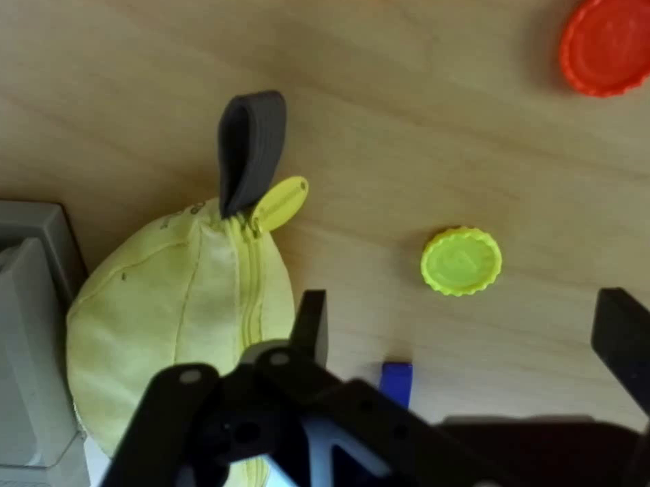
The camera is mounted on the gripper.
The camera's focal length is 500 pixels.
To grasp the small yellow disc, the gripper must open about 3 centimeters.
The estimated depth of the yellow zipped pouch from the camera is 17 centimeters.
